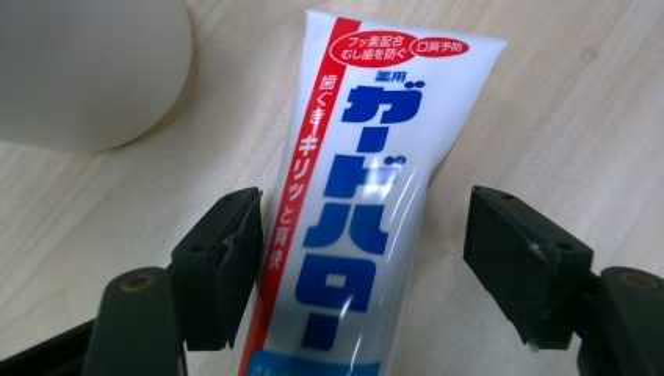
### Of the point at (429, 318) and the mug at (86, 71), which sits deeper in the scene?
The point at (429, 318).

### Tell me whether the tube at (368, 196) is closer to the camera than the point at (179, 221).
Yep.

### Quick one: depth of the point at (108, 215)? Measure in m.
0.116m.

